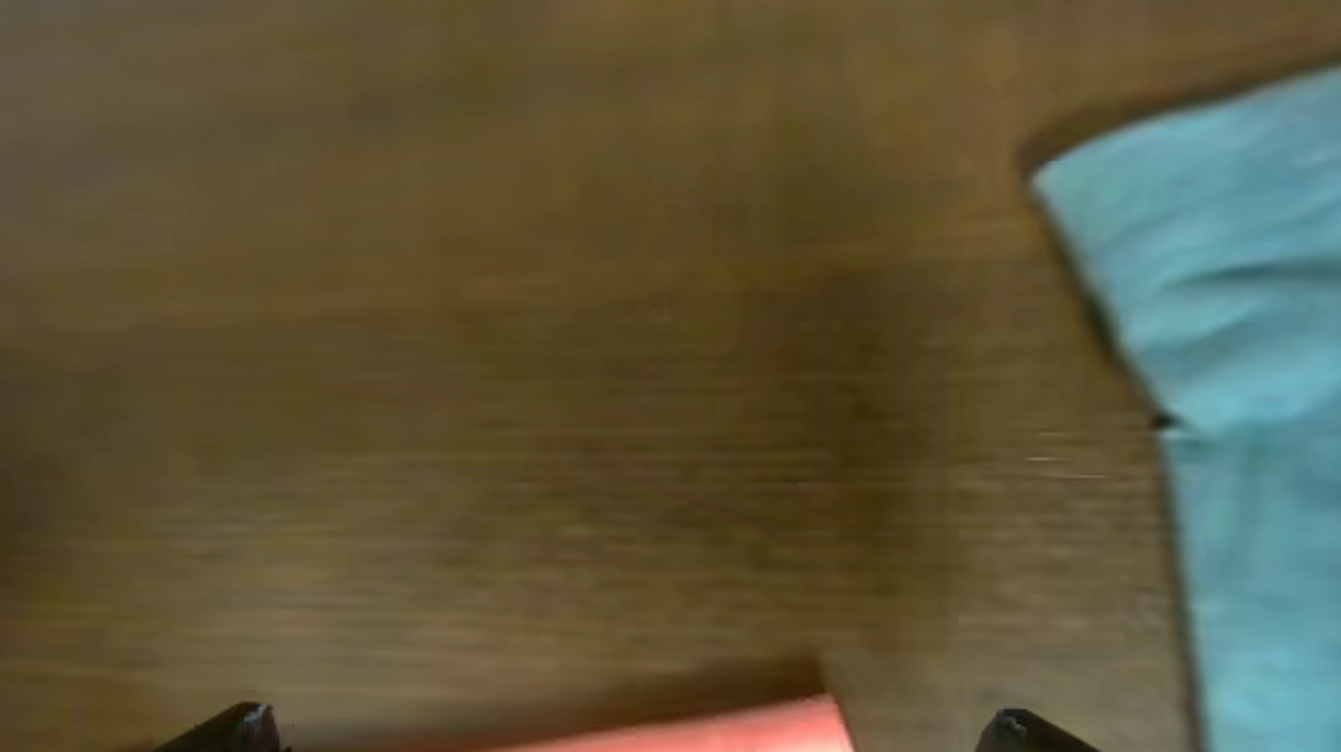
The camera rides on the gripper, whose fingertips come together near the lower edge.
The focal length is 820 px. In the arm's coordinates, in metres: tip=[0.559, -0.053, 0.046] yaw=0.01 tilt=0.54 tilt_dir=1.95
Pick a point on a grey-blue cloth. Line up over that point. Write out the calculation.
Grey-blue cloth: at (1249, 212)
Where the gripper would land: (688, 670)
Gap right in the picture ~ 0.085 m
Gap up in the picture ~ 0.071 m
Picture right, in the arm's axes = (cos(yaw), sin(yaw)) = (cos(0.01), sin(0.01)) = (1.000, 0.010)
Picture up, in the arm's axes = (-sin(yaw), cos(yaw)) = (-0.010, 1.000)
Move = gap right * picture right + gap up * picture up = 0.085 * (1.000, 0.010) + 0.071 * (-0.010, 1.000) = (0.084, 0.072) m
New position = tip + move = (0.559, -0.053) + (0.084, 0.072) = (0.643, 0.019) m
Length of the move = sqrt(0.084**2 + 0.072**2) = 0.111 m
Lined up already (within 0.02 m)? 0.111 >= 0.02, so no
